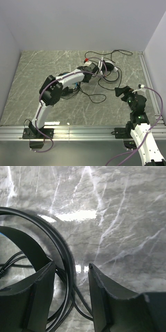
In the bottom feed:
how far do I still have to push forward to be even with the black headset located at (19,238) Approx. 0.032 m.
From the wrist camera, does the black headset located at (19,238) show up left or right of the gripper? Left.
